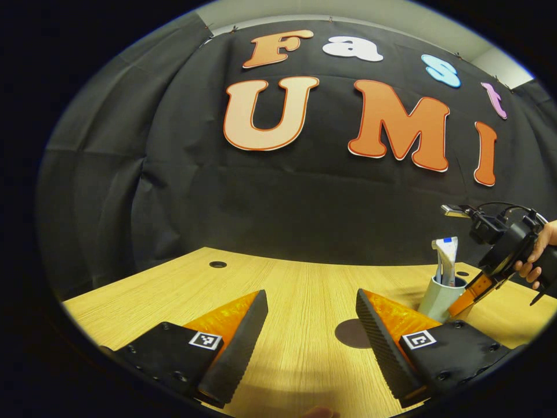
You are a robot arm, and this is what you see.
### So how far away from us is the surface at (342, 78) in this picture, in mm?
Approximately 450 millimeters.

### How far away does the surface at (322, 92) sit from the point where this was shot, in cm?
47.3 centimeters or so.

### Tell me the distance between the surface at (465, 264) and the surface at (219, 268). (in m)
Close to 0.958 meters.

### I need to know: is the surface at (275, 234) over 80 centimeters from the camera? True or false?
False.

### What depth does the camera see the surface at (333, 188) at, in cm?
It's roughly 53.4 centimeters from the lens.

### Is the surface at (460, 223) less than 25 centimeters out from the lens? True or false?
False.

